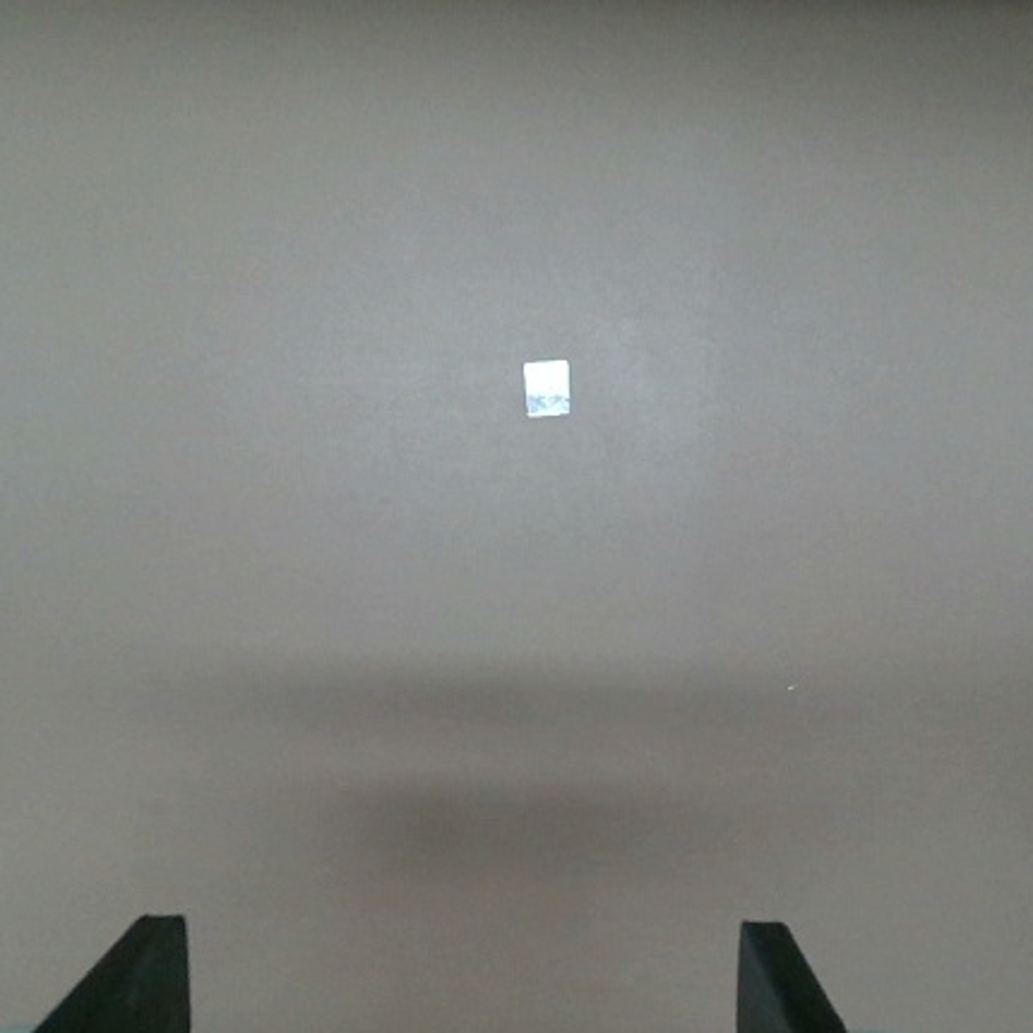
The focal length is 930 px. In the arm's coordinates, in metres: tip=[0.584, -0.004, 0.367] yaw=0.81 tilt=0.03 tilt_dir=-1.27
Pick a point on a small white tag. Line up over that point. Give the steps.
Small white tag: pixel (548, 378)
Where the gripper would land: (520, 617)
Error right in the picture ~ 0.018 m
Error up in the picture ~ 0.136 m
Picture right, in the arm's axes = (cos(yaw), sin(yaw)) = (cos(0.81), sin(0.81)) = (0.689, 0.724)
Picture up, in the arm's axes = (-sin(yaw), cos(yaw)) = (-0.724, 0.689)
Move = error right * picture right + error up * picture up = 0.018 * (0.689, 0.724) + 0.136 * (-0.724, 0.689) = (-0.086, 0.107) m
New position = tip + move = (0.584, -0.004) + (-0.086, 0.107) = (0.498, 0.103) m
Distance to move = sqrt((-0.086)**2 + 0.107**2) = 0.137 m
Lined up before moving (within 0.02 m)? 0.137 >= 0.02, so no
